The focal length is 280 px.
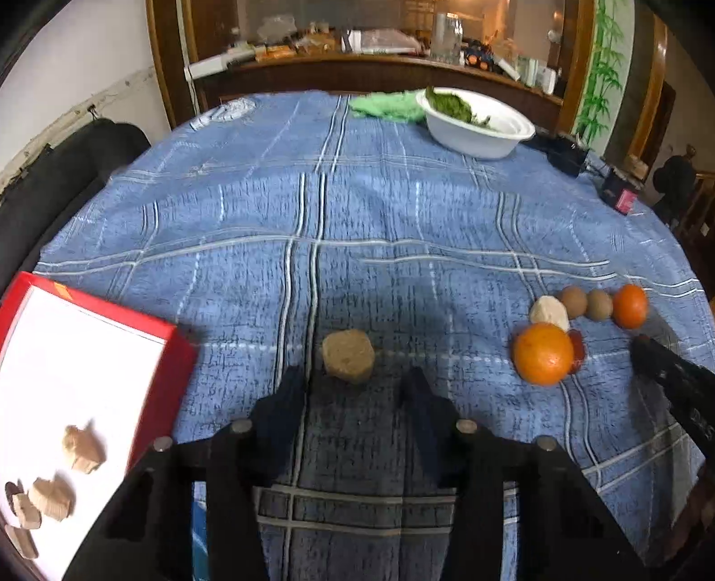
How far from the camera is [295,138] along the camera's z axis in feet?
0.954

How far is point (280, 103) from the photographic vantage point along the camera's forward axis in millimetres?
390

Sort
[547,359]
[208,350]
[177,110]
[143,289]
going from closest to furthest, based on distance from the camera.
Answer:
1. [547,359]
2. [208,350]
3. [143,289]
4. [177,110]

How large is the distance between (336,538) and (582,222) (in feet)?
0.967

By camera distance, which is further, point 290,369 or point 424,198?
point 424,198

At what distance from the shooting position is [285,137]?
0.971 feet

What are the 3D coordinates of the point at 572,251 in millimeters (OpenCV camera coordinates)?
(179, -35, 180)

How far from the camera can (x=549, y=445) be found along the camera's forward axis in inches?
2.37

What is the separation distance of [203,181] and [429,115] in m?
0.249

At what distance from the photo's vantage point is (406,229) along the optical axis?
0.596 feet

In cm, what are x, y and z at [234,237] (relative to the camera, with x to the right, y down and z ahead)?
(-8.4, -3.7, 17.6)

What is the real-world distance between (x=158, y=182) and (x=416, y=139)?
0.306 m

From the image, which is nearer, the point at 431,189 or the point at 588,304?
the point at 588,304

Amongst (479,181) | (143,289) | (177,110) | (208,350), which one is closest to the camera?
(208,350)

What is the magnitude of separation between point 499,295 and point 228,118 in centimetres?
45.5

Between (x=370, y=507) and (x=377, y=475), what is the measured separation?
0.047 feet

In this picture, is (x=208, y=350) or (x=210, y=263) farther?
(x=210, y=263)

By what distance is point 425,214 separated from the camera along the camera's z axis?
192mm

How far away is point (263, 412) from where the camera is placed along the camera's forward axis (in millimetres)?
83

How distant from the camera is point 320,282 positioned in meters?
0.149

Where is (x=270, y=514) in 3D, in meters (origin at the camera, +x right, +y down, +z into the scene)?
(-0.034, 0.087, 0.079)

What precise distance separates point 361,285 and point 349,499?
104 mm

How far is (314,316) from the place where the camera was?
137mm
